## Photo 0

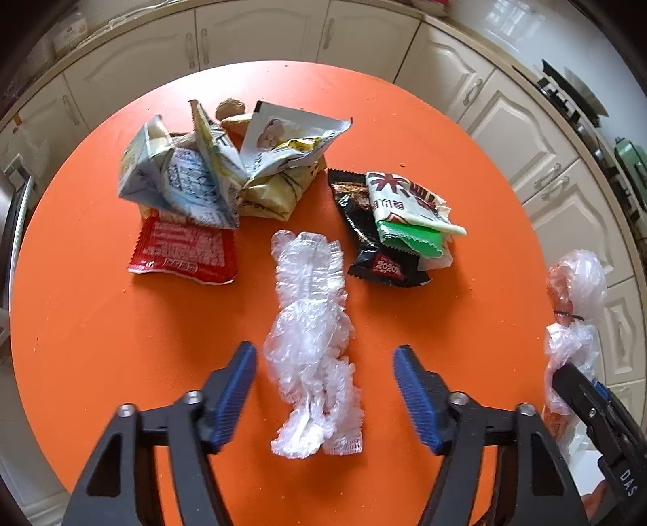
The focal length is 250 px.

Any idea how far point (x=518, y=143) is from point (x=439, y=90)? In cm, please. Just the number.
39.8
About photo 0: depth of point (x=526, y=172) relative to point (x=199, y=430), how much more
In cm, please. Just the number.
55.9
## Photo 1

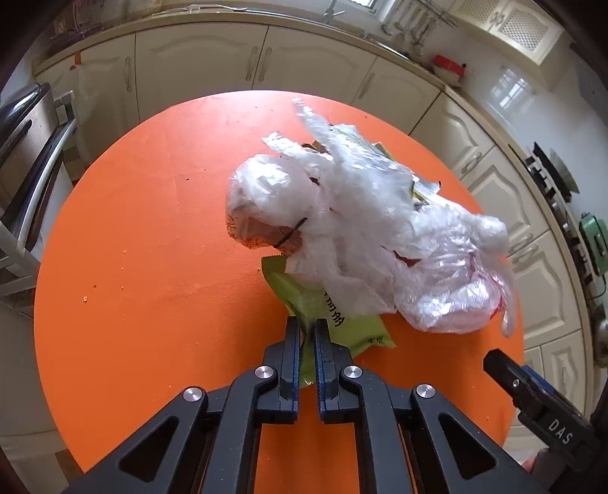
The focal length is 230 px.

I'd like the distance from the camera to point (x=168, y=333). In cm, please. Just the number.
14.1
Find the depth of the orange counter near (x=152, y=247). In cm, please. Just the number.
16.4
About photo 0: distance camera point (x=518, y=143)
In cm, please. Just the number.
59.3
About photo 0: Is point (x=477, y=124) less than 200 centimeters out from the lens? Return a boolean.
true
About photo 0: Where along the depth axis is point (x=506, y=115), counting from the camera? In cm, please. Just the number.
57.4
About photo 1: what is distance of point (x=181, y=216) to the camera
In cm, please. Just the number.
18.2
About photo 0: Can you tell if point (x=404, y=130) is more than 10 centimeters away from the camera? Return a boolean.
true
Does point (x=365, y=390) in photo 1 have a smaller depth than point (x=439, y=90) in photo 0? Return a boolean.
true
